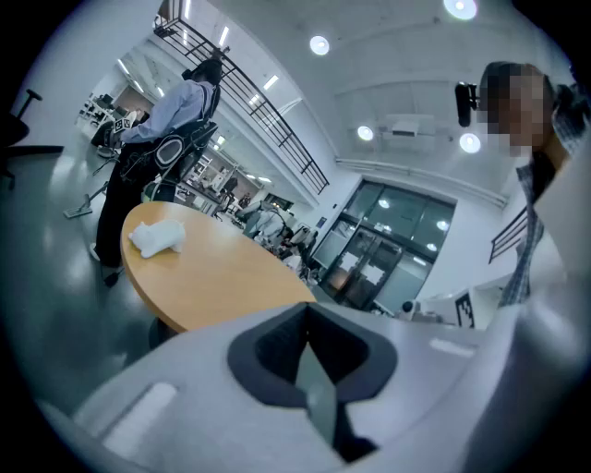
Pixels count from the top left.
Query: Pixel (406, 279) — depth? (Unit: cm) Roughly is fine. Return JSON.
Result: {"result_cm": 266}
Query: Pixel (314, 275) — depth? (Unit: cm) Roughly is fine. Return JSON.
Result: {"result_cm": 401}
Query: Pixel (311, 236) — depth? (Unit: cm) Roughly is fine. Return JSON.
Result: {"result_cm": 398}
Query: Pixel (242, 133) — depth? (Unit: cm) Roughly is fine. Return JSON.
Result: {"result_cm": 264}
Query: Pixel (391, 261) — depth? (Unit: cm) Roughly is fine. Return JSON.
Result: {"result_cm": 300}
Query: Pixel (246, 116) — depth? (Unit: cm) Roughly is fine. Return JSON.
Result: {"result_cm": 240}
